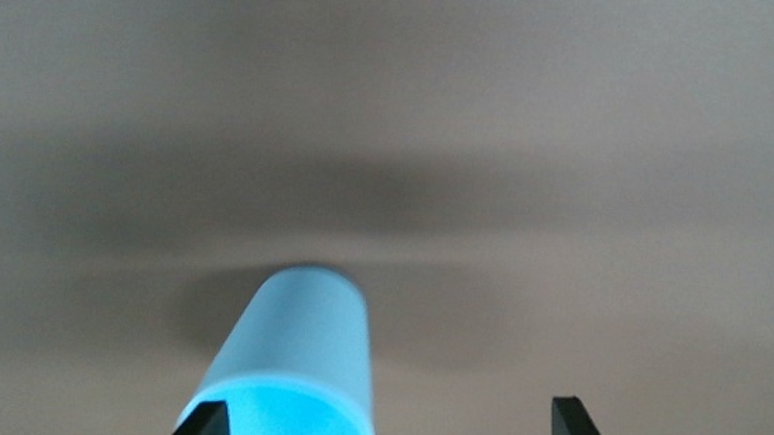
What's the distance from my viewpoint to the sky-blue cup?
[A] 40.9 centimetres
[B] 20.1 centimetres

B

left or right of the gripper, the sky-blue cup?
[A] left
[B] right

A

